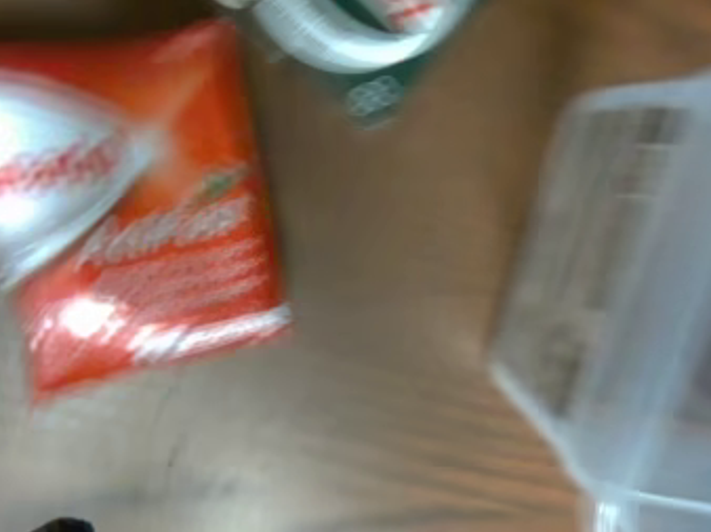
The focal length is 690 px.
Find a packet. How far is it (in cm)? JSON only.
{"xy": [93, 137], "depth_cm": 16.2}
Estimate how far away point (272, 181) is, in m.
0.21
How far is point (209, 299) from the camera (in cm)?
17.9
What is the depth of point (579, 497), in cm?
27.8
